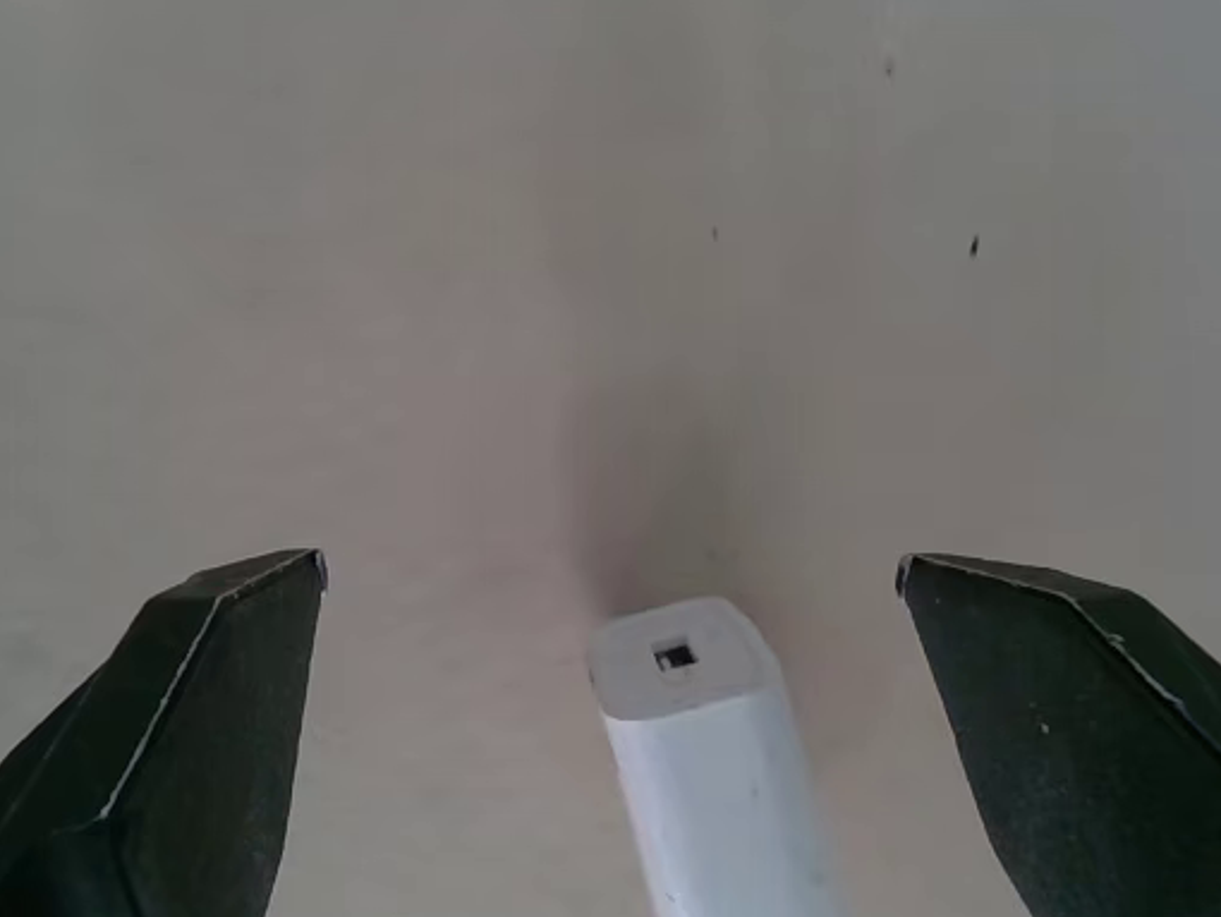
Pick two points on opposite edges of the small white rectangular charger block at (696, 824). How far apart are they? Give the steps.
Real span ≈ 2.3 cm
Opposite edges: (634, 841), (812, 793)
Span in pixels = √((812 − 634)² + (841 − 793)²) = 184 px
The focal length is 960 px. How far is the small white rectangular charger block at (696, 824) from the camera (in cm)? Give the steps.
Distance from the camera = focal length × real span / span in pixels = 960 × 2.3 / 184 = 12.0 cm
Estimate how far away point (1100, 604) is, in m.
0.075
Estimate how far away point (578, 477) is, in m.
0.136
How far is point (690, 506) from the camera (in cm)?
13.7
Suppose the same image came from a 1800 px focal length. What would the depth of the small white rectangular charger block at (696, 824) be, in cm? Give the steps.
Distance from the camera = focal length × real span / span in pixels = 1800 × 2.3 / 184 = 22.5 cm
